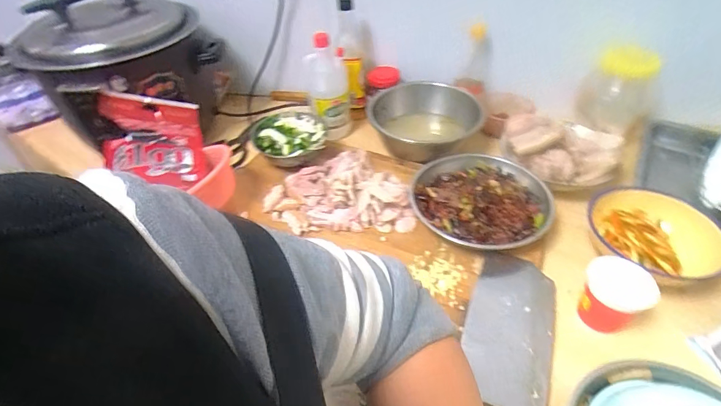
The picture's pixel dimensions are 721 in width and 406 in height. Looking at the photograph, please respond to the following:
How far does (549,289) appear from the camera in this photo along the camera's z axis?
1.825 ft

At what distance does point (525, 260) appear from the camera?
23.39 inches

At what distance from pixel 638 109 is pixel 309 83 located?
2.186 feet

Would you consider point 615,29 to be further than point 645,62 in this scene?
Yes

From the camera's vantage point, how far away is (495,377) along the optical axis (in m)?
0.461

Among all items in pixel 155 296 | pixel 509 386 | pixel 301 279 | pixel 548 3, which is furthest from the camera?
pixel 548 3

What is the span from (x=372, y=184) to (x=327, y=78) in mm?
267

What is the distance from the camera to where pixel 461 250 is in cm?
60.6

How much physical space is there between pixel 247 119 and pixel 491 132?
0.554m

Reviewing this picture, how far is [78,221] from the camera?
0.173 m

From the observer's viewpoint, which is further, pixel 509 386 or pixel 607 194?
pixel 607 194

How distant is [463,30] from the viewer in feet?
2.708

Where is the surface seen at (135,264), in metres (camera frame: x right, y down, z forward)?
(-0.099, 0.027, 0.172)

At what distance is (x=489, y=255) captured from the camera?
0.604 m

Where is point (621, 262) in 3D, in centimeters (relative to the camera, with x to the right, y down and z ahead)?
(33.4, 7.6, 50.0)

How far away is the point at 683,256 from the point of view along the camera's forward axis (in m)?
0.598

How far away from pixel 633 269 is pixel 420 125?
1.650 ft

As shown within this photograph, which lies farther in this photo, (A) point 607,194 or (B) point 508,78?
(B) point 508,78

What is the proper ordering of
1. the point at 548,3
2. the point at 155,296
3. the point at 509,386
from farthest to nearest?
the point at 548,3, the point at 509,386, the point at 155,296

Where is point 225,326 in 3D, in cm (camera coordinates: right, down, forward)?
(-6.2, 5.7, 18.1)

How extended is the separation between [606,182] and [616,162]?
3.7cm

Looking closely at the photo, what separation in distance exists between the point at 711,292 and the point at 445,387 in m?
0.536

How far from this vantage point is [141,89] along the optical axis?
72.0cm
